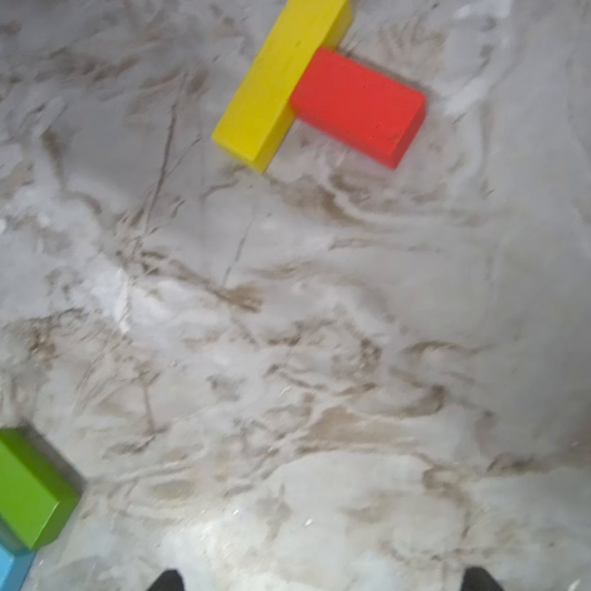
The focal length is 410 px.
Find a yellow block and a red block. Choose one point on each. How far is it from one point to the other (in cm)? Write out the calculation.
Yellow block: at (314, 19), depth ≈ 20.3 cm
Red block: at (346, 99), depth ≈ 19.4 cm
Offset across the image ≈ 4.5 cm
Depth offset = 20.3 − 19.4 = 0.9 cm
Distance = √(offset across the image² + depth offset²) = √(4.5² + 0.9²) = 4.6 cm
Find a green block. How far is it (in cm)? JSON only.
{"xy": [24, 489], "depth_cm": 21.5}
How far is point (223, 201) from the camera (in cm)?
22.1
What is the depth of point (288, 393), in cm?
20.2
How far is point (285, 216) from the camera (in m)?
0.212
